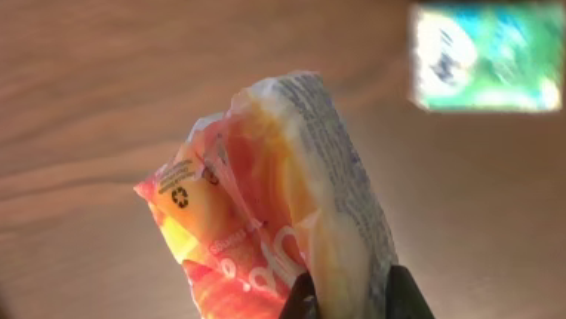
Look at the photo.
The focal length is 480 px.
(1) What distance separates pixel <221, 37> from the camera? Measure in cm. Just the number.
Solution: 27.2
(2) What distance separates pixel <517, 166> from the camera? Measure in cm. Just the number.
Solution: 26.8
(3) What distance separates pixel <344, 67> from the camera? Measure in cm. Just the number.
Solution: 26.7
